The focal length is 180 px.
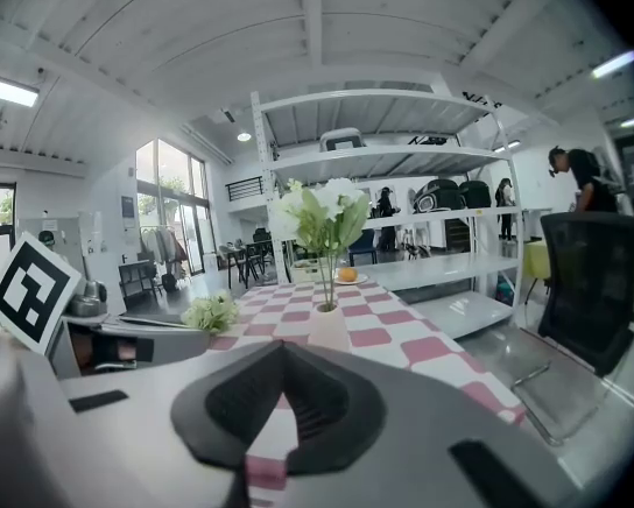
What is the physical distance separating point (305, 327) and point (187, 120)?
2458 millimetres

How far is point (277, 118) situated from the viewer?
3.430ft

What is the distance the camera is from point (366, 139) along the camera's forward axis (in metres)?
1.53

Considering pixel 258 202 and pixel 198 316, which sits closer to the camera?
pixel 198 316

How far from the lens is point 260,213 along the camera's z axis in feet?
21.09

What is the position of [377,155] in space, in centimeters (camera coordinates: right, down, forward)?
(38.4, -60.3, 100.8)

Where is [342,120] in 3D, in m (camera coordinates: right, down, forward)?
(0.232, -1.061, 1.232)

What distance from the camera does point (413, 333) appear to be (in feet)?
1.12

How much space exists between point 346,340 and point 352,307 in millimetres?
305

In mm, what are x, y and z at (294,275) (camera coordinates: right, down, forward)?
(-133, 128, 1026)

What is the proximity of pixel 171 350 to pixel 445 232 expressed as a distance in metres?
4.45

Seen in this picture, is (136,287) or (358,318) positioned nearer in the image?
(358,318)

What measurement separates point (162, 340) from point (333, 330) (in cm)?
19.3

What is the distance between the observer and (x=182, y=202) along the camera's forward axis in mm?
4119

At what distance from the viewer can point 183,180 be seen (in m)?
4.18

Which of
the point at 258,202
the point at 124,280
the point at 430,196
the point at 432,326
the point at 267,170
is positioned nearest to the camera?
the point at 432,326

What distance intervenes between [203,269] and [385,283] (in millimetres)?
5309

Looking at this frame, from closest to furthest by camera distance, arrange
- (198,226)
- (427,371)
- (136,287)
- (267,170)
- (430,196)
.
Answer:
(427,371)
(267,170)
(430,196)
(136,287)
(198,226)

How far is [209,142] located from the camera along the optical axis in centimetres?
444.8

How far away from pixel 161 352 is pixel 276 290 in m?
0.71

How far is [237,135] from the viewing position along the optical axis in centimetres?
492.5

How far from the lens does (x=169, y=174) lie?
359.7 centimetres

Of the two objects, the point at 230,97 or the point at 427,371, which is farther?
the point at 230,97
